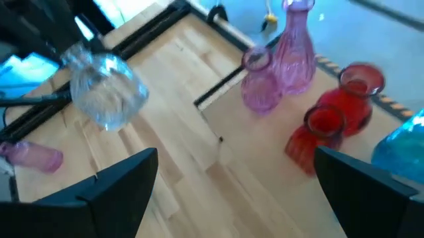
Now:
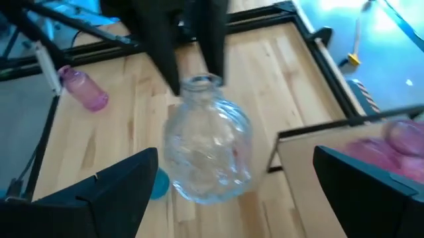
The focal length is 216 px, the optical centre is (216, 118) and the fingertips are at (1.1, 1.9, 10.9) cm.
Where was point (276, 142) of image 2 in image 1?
[199, 112]
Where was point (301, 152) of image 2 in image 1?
[224, 110]
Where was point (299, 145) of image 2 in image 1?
[221, 104]
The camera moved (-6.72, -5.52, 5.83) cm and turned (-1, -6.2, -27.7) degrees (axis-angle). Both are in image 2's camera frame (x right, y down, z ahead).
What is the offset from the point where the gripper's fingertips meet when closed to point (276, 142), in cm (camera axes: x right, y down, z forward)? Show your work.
Match in image 1: (199, 112)
Lens distortion: small
Corrected for the turn = (199, 112) rotated by (1, 6.2, 27.7) degrees = (227, 107)
Parallax in x = 227 - 276 = -49 px
Pixels from centre = 227 - 216 = 11 px
Depth = (focal length × move right - pixels from centre × move ahead) / parallax = (216 × (-6.72) - 11 × 5.83) / (-49) = (-1451.52 - 64.13) / (-49) = -1515.65 / (-49) = 30.9 cm
Right of the camera = (x - centre x) × depth / focal length = (276 - 216) × 30.9 / 216 = 8.6 cm
Down from the camera = (y - centre y) × depth / focal length = (142 - 118) × 30.9 / 216 = 3.4 cm
From the fingertips = (right, down, depth) - fingertips = (8.6, 3.4, 30.9) - (1.1, 1.9, 10.9) = (7.5, 1.5, 20.0) cm
Between the fingers? no
